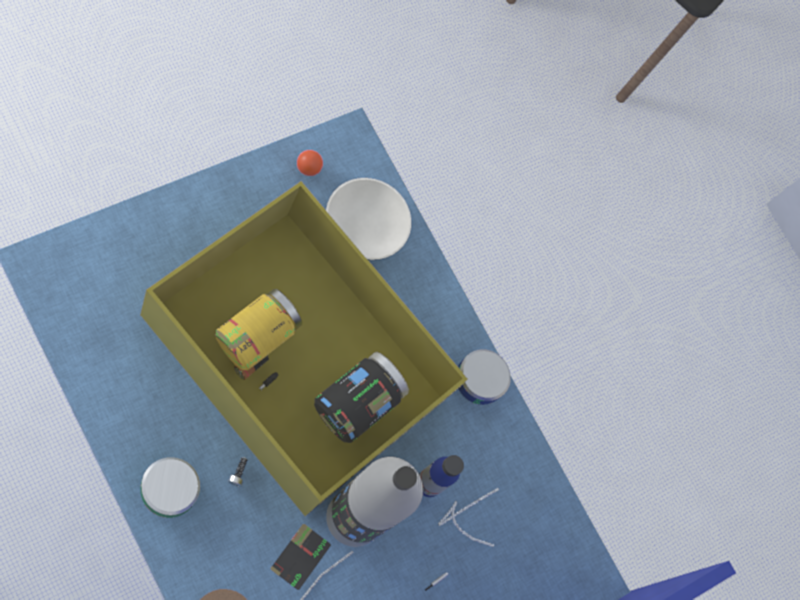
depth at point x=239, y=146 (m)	3.18
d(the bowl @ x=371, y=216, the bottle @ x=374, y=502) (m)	0.58
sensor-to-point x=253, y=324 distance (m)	2.00
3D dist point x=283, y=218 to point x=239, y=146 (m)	1.02
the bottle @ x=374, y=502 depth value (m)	1.84
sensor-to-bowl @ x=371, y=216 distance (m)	2.24
